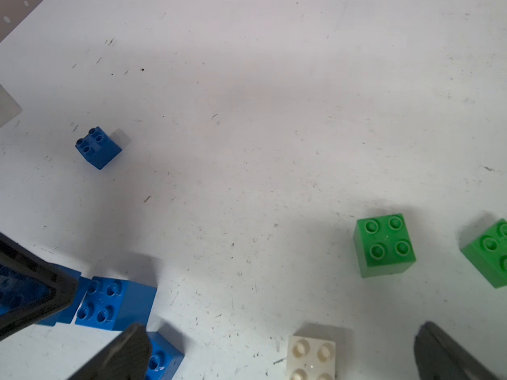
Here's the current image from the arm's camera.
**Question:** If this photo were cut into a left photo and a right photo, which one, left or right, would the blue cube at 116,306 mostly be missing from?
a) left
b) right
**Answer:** b

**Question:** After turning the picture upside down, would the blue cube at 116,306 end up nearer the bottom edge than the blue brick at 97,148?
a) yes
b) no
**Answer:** b

